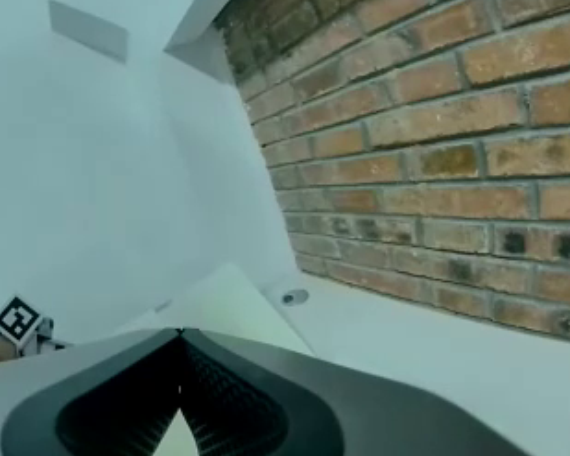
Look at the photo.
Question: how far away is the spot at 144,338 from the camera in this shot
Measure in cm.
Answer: 9.0 cm

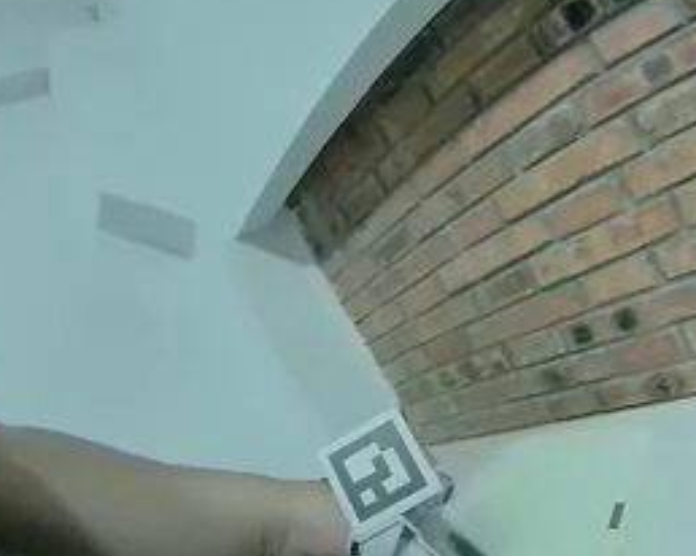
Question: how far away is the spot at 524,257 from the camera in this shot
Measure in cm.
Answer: 62.9 cm

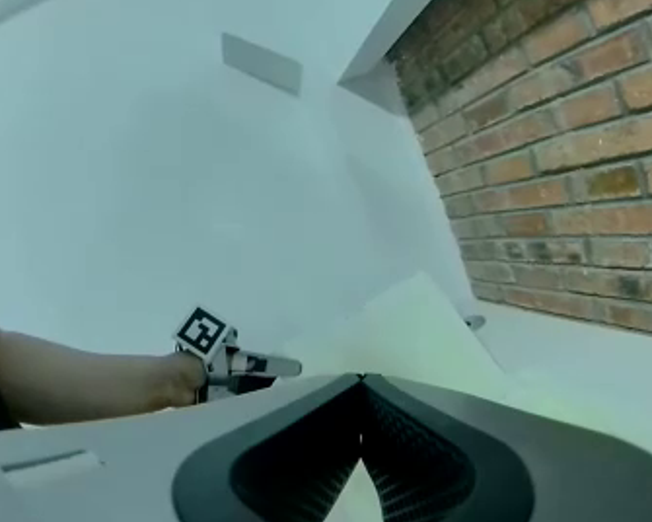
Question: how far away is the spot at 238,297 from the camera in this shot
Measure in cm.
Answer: 75.9 cm

